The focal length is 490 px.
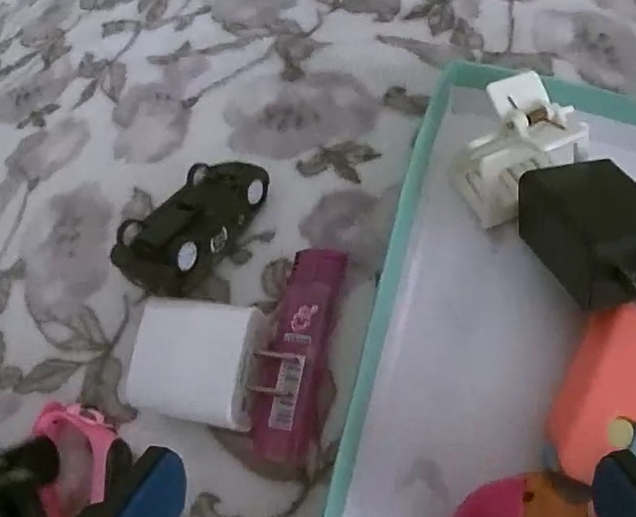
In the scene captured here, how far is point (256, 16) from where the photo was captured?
0.279 m

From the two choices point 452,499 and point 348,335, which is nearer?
point 452,499

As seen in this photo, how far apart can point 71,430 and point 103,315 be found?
5.3 centimetres

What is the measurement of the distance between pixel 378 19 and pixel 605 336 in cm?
20.9

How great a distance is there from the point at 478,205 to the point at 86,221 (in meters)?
0.187

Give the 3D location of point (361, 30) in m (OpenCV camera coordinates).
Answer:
(0.021, -0.127, 0.255)

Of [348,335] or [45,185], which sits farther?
[45,185]

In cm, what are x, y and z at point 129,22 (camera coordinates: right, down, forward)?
(-13.9, -17.1, 31.0)

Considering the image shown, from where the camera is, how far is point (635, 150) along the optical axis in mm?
191

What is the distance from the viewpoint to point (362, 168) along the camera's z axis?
0.214m

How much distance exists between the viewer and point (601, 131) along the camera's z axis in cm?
19.2

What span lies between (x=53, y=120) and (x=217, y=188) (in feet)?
0.542

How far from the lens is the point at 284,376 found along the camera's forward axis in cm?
17.0

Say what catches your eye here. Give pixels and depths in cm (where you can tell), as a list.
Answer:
- pink band (80,440)
- teal-rimmed tray (369,352): 14.8 cm
- magenta tube (301,352): 17.3 cm

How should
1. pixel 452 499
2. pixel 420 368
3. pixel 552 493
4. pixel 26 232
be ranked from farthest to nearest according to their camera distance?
pixel 26 232, pixel 420 368, pixel 452 499, pixel 552 493

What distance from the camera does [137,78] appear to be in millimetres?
273

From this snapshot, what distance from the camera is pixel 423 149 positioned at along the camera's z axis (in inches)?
7.06

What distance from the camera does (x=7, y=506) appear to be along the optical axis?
0.398 ft
